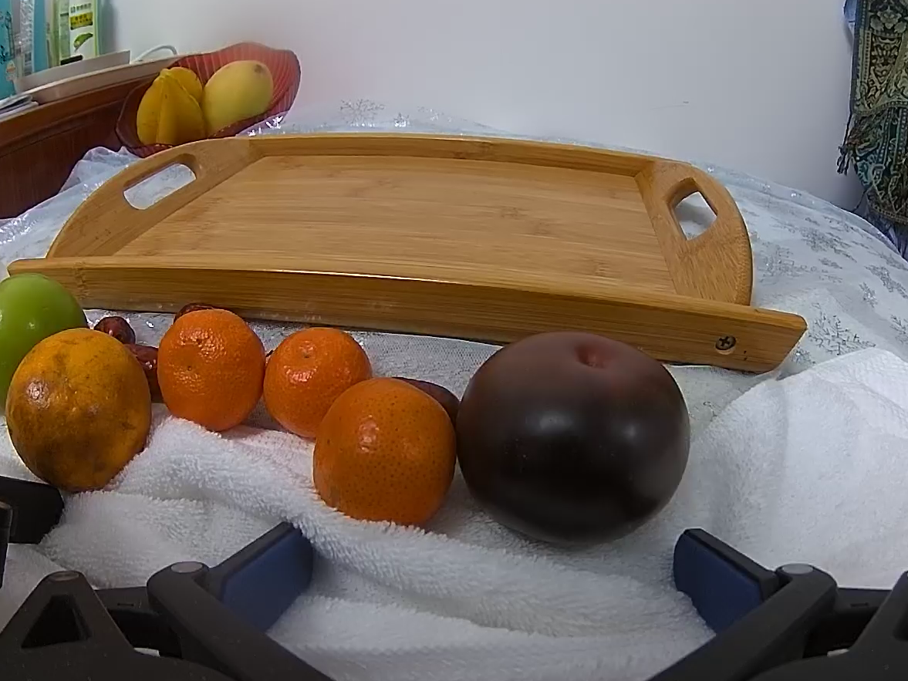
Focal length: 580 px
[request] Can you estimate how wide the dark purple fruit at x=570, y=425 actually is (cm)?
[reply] 6.0
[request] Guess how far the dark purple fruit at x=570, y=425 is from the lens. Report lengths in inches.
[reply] 5.3
